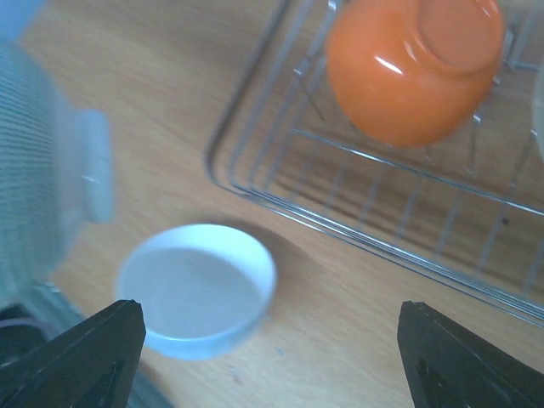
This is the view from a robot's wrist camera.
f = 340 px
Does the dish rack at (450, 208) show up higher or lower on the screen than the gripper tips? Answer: higher
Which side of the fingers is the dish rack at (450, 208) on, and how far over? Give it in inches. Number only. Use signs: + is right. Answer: 5.8
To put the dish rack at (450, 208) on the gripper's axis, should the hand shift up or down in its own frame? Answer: down
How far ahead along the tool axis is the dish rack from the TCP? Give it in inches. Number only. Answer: 6.8
